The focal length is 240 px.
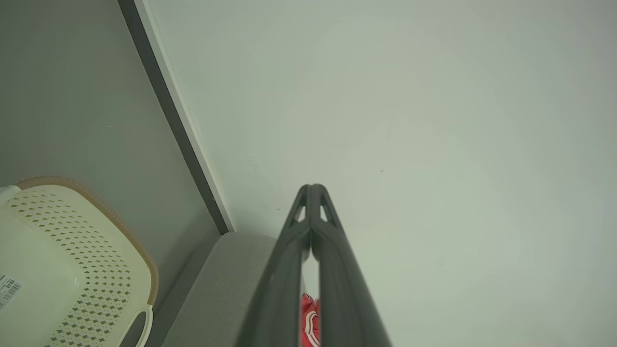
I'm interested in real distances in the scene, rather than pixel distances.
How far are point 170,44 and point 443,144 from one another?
0.643 meters

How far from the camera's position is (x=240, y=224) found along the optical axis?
2.610 ft

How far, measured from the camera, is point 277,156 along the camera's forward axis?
0.616 meters

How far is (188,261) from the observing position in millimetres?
671

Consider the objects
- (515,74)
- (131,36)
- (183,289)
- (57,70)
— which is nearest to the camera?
(57,70)

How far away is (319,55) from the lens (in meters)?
0.467

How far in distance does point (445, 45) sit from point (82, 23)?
0.658 m

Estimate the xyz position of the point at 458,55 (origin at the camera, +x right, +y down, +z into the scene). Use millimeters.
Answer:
(274, -236, 414)

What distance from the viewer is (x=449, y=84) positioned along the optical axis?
443mm

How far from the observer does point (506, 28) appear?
1.246ft

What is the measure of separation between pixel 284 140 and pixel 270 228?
0.340 metres

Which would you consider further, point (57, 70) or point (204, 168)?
point (204, 168)

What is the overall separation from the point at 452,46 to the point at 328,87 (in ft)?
0.783

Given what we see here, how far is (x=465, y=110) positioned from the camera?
18.17 inches

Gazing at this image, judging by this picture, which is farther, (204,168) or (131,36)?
(204,168)

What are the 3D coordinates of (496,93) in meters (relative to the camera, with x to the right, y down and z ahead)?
(0.363, -0.175, 0.437)

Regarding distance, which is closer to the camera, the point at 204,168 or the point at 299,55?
the point at 299,55

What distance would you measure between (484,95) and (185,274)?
0.848 meters

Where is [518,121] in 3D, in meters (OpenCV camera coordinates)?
(0.423, -0.126, 0.452)

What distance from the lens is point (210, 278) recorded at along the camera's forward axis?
615 mm

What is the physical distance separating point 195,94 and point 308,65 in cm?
28.7

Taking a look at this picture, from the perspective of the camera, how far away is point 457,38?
401 mm

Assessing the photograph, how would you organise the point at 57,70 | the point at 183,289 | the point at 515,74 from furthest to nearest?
the point at 183,289
the point at 515,74
the point at 57,70
